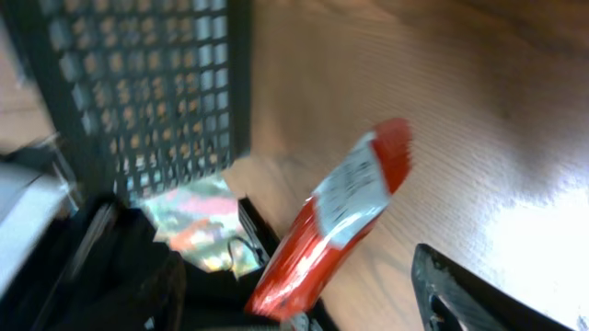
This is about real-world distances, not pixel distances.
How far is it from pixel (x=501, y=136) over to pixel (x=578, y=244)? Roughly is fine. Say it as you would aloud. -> Seven centimetres
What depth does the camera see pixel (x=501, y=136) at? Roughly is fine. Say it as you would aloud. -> Seventeen centimetres
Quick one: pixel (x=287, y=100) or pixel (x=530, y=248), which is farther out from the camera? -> Pixel (x=287, y=100)
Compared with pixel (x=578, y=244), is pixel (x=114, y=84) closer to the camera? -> No
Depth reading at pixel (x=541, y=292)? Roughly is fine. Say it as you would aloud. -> Seventeen centimetres
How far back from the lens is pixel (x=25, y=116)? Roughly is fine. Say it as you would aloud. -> Sixty-nine centimetres
